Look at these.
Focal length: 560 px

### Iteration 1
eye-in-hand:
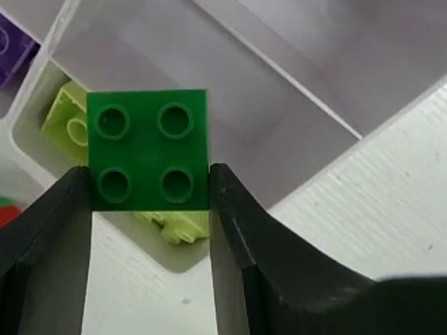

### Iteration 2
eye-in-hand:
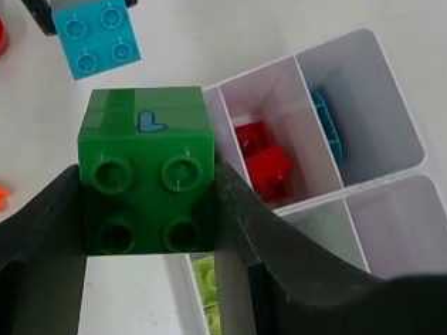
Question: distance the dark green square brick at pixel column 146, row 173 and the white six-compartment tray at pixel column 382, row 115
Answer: Estimated: 27.5 centimetres.

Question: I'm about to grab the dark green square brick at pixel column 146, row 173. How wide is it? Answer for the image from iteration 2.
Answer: Close to 3.2 centimetres.

